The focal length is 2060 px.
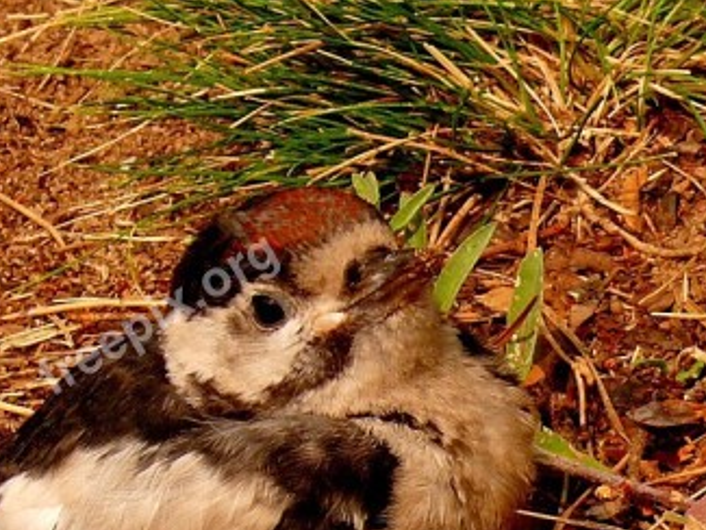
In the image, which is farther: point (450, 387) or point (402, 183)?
point (402, 183)

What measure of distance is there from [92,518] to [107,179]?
1735 mm

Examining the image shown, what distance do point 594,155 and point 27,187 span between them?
1435 millimetres

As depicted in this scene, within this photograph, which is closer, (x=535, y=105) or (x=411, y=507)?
(x=411, y=507)

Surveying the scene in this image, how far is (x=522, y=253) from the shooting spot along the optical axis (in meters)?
4.90

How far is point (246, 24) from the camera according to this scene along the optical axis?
5089mm

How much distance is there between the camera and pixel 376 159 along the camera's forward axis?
493 centimetres

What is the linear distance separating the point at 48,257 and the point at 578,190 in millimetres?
1301

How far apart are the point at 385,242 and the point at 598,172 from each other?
132cm

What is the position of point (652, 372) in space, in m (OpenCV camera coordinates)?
(0.65, 0.24, 4.55)

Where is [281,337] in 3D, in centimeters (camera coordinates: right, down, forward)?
(-13, 13, 381)

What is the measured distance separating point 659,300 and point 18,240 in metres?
1.59

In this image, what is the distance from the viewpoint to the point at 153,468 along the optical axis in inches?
145

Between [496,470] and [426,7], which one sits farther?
[426,7]

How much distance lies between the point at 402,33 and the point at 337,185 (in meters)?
0.41

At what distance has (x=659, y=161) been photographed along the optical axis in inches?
194

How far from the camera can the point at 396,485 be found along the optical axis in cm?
366

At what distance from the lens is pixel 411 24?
4.98m

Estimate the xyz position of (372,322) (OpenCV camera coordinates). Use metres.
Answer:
(0.04, 0.10, 3.73)

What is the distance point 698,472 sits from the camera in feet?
14.2

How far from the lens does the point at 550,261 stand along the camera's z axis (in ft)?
15.9
